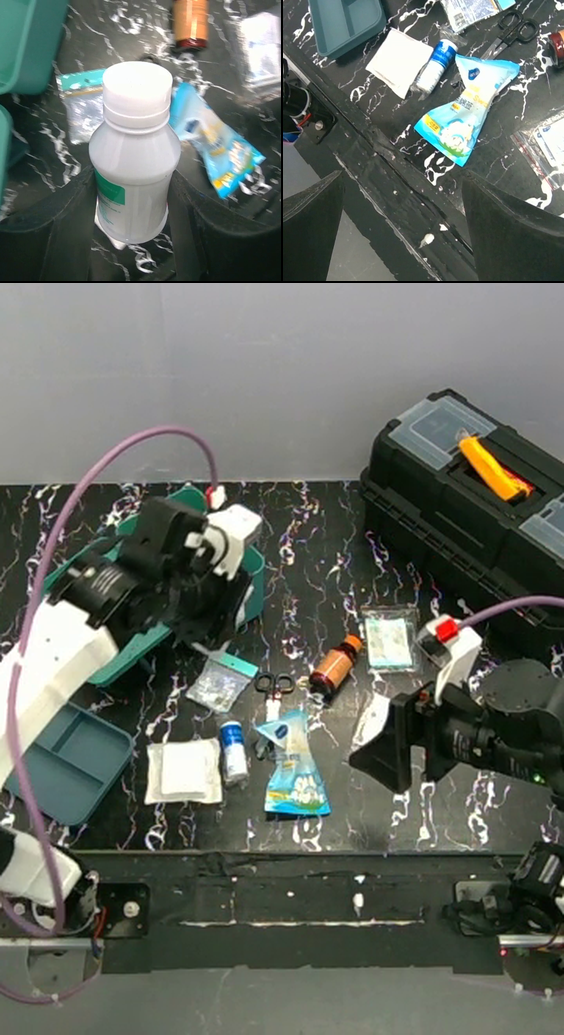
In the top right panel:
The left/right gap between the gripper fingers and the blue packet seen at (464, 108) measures 3.4 in right.
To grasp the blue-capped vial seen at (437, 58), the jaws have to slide right.
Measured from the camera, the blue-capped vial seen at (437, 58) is 15.6 in away.
